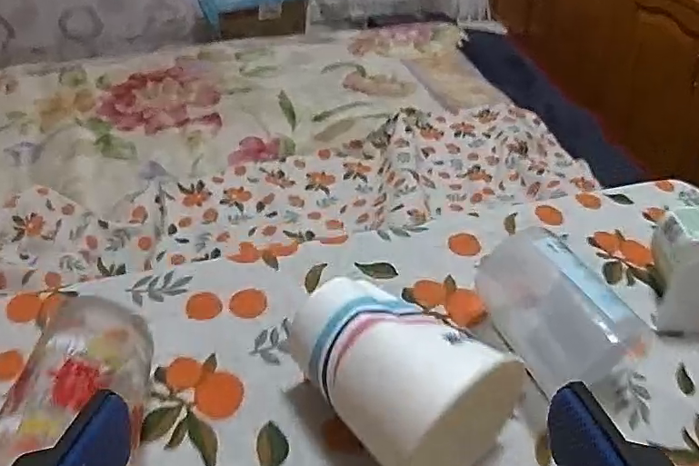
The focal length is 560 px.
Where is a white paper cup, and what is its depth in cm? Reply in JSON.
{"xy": [424, 393], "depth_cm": 18.7}
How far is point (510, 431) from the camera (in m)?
0.243
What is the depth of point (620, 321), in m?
0.222
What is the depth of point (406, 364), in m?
0.198
